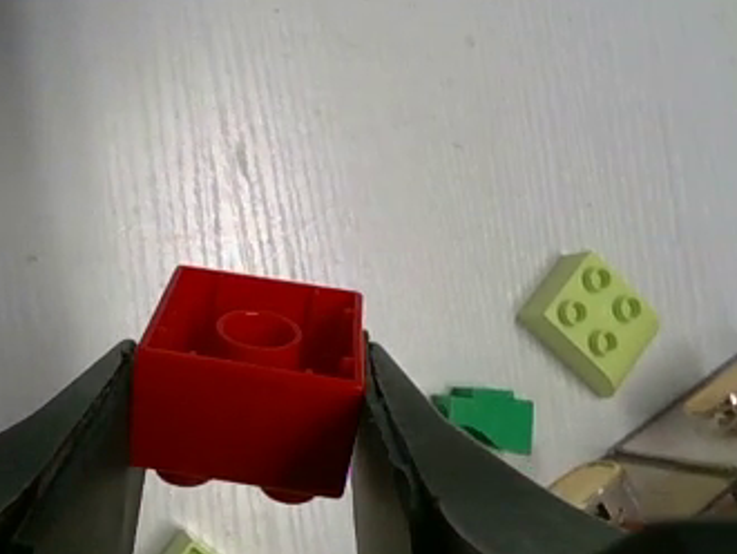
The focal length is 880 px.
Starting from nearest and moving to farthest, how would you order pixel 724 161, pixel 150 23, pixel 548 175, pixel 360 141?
1. pixel 150 23
2. pixel 360 141
3. pixel 548 175
4. pixel 724 161

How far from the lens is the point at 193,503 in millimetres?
286

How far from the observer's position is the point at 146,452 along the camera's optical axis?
0.13 meters

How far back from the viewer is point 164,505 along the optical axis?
28.3cm

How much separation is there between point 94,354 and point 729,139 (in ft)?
0.88

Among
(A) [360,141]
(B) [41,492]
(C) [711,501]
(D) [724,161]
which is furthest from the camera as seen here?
(D) [724,161]

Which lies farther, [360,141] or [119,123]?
[360,141]

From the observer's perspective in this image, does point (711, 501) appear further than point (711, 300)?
No

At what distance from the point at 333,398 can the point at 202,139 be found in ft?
0.64

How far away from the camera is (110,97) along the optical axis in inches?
11.35

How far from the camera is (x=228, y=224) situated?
0.980 feet

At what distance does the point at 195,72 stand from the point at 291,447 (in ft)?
0.67

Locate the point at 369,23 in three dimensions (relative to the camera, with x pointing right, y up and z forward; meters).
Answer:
(0.000, 0.094, 0.324)

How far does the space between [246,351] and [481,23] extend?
24.6cm

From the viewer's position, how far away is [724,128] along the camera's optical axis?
37.4 centimetres

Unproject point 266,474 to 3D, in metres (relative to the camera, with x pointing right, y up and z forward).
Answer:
(-0.015, -0.029, 0.127)

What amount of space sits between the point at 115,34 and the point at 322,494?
0.702 feet

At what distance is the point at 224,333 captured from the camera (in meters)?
0.13

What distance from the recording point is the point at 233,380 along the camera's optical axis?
0.398 feet

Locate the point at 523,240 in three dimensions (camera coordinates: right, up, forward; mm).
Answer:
(58, 14, 337)

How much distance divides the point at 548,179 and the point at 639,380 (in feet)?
0.28

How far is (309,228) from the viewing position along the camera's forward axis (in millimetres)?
308

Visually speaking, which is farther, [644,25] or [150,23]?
[644,25]
